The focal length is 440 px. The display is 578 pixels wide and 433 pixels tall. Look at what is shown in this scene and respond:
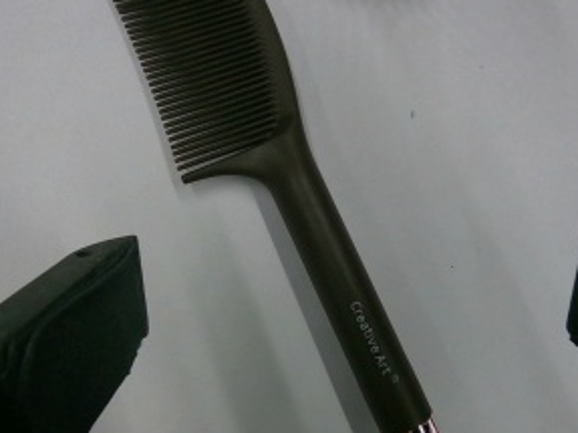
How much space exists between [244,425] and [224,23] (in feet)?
0.47

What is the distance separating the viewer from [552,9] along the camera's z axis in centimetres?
20.3

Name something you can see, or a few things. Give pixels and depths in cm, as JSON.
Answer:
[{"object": "dark brown plastic handled comb", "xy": [297, 186], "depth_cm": 14.8}]

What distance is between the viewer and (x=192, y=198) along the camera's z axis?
15.6cm

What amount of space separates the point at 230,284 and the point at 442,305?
8.2 cm

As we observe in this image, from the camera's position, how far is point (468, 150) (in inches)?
7.11

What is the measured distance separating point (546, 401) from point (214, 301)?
13.8 centimetres

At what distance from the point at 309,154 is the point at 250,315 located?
6.0 centimetres

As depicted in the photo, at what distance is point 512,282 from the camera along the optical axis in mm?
174

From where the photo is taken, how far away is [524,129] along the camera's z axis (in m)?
0.19

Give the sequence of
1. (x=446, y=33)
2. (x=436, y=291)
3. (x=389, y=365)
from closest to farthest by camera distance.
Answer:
1. (x=389, y=365)
2. (x=436, y=291)
3. (x=446, y=33)

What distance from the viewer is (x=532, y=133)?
0.19m

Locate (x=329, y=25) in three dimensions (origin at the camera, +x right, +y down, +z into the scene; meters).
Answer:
(0.017, -0.078, 0.178)

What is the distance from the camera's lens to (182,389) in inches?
5.67

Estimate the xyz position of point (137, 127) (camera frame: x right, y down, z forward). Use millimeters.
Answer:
(-52, -31, 157)

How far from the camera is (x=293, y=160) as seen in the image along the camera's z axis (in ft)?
0.50

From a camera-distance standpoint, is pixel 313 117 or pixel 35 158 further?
pixel 313 117

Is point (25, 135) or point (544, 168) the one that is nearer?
point (25, 135)
